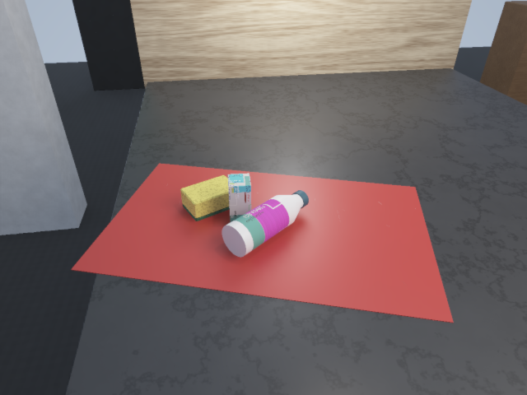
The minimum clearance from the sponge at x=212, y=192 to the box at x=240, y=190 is 0.9 centimetres.
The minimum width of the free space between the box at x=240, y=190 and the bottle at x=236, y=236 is 0.6 centimetres.
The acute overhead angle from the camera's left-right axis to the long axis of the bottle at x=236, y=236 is 46°.
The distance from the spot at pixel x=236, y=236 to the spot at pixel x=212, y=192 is 12.9 centimetres.
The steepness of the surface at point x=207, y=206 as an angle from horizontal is 90°.
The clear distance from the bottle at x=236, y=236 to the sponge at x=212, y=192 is 6.2 centimetres.
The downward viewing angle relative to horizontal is 34°.
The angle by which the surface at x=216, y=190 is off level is 1°.
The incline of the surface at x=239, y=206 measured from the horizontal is 90°.
